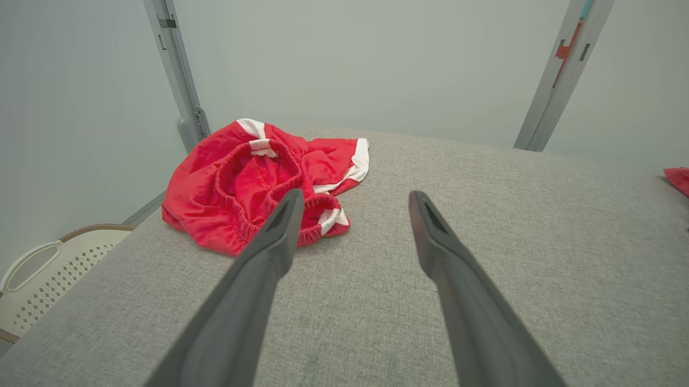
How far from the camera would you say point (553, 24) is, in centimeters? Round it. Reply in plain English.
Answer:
I'd estimate 52 cm.
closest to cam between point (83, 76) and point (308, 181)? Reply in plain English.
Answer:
Point (308, 181) is nearer.
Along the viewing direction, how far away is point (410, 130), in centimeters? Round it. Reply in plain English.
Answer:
Maybe 72 cm.
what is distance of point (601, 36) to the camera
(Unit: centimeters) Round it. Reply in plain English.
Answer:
Its depth is about 51 cm.
